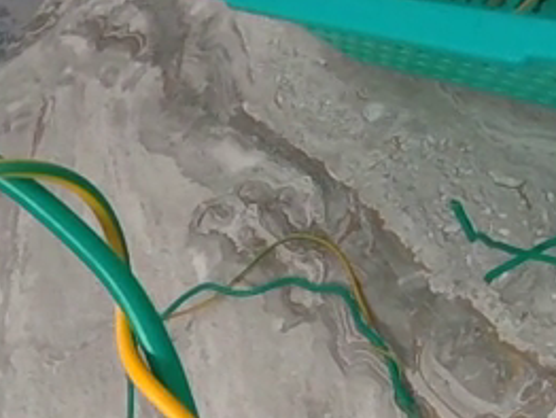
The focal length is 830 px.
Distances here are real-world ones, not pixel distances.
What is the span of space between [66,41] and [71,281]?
0.214 meters

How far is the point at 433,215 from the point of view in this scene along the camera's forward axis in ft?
1.186

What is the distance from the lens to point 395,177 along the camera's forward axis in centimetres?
38.2

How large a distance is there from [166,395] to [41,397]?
15.40 inches

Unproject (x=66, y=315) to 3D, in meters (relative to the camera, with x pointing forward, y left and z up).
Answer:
(0.458, 0.119, -0.060)

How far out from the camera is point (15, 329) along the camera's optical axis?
47.5 centimetres

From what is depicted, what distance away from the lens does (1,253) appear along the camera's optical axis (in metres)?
0.520

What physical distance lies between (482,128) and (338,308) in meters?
0.101

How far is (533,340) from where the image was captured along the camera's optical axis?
312mm

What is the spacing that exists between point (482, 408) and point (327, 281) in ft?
0.309

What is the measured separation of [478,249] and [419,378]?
2.29 inches

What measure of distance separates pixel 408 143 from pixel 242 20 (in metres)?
0.161

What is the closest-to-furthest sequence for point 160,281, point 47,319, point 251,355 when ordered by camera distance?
point 251,355
point 160,281
point 47,319

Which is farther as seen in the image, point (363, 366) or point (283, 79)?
point (283, 79)

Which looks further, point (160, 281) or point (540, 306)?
point (160, 281)

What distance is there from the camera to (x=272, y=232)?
40.6cm

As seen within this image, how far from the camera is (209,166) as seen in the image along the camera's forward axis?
45.4 centimetres

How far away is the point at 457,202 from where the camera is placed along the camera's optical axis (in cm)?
35.9

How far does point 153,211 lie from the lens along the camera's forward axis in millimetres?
460

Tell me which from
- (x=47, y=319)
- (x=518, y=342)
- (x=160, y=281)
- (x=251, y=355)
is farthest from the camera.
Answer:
(x=47, y=319)

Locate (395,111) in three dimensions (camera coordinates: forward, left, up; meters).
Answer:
(0.402, -0.055, 0.046)

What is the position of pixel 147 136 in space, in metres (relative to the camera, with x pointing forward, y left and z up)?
(0.496, 0.079, 0.043)

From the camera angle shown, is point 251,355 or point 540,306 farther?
point 251,355
